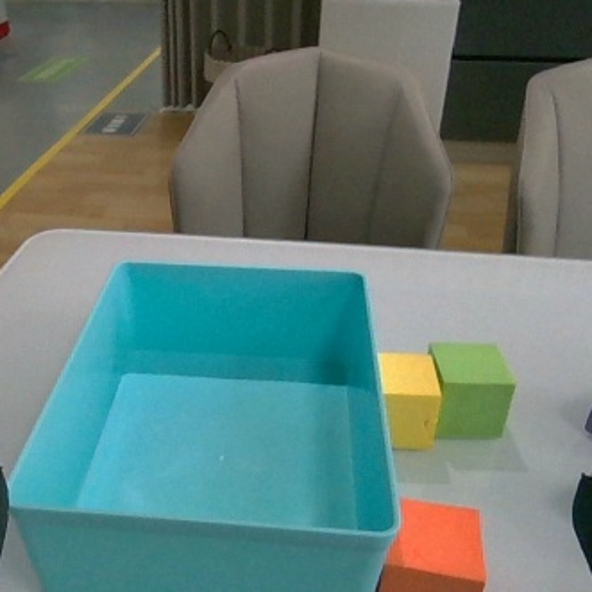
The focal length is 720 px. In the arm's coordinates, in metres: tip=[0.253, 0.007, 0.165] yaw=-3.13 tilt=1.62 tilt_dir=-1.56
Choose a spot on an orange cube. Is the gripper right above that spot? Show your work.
Orange cube: pixel (435, 562)
Where the gripper would land: below the image
Offset right in the image ≈ 0.129 m
Offset up in the image ≈ 0.245 m
Image right, in the arm's axes = (cos(yaw), sin(yaw)) = (cos(-3.13), sin(-3.13)) = (-1.000, -0.012)
Image up, in the arm's axes = (-sin(yaw), cos(yaw)) = (0.012, -1.000)
Move = offset right × image right + offset up × image up = 0.129 × (-1.000, -0.012) + 0.245 × (0.012, -1.000) = (-0.126, -0.247) m
Target = tip + move = (0.253, 0.007) + (-0.126, -0.247) = (0.127, -0.240) m
Length of the move = √((-0.126)² + (-0.247)²) = 0.277 m
Lined up (within 0.02 m)? 0.277 ≥ 0.02, so no
